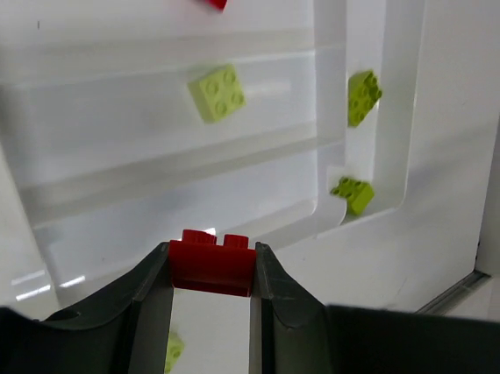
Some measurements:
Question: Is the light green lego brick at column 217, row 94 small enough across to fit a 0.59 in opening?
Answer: No

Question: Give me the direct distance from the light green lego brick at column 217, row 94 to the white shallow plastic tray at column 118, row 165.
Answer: Around 3.4 in, point to point.

